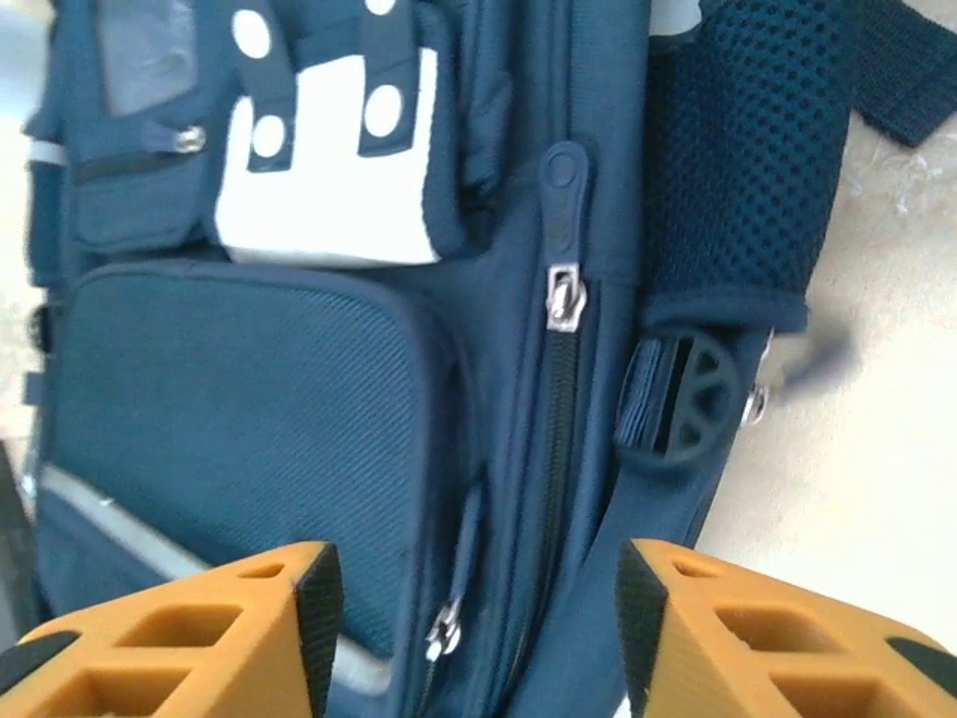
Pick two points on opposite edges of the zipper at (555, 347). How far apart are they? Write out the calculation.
Real size: about 12.4 cm
Edges: (537, 627), (569, 142)
Size in the image = sqrt((569 - 537)^2 + (627 - 142)^2) = 486 px
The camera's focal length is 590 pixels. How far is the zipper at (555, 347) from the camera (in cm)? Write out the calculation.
Distance from the camera = focal length * real size / size in the image = 590 * 12.4 / 486 = 15.1 cm
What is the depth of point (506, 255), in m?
0.157
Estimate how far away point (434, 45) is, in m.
0.156
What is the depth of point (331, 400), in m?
0.170
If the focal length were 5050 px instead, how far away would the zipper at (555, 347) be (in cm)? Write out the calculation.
Distance from the camera = focal length * real size / size in the image = 5050 * 12.4 / 486 = 128.8 cm
